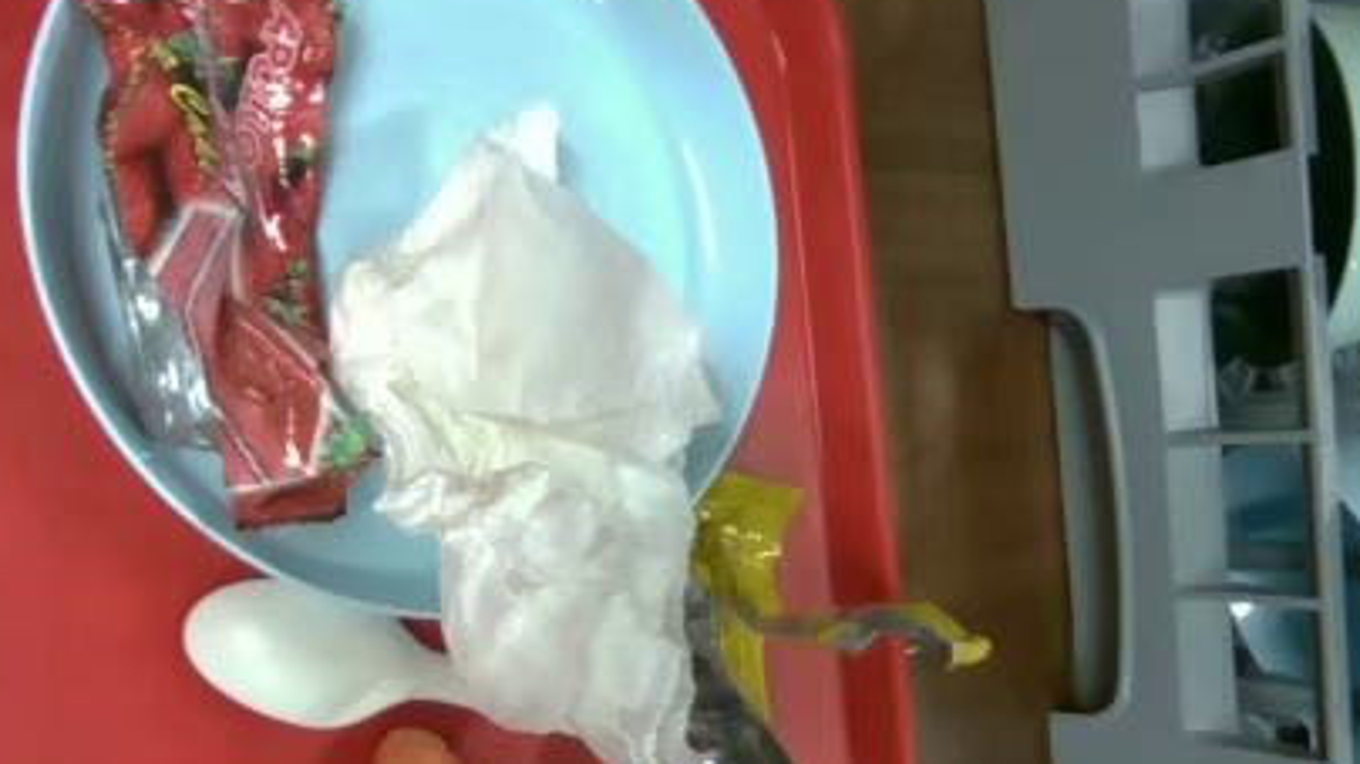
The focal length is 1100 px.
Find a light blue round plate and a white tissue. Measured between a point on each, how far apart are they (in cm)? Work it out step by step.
Light blue round plate: pixel (526, 8), depth ≈ 27.7 cm
White tissue: pixel (516, 334), depth ≈ 22.7 cm
Offset in the image plane ≈ 9.1 cm
Depth offset = 27.7 - 22.7 = 5.0 cm
Distance = √(offset in the image plane² + depth offset²) = √(9.1² + 5.0²) = 10.4 cm
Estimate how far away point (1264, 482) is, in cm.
34.8
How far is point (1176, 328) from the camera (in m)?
0.35
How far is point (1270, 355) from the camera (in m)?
0.34
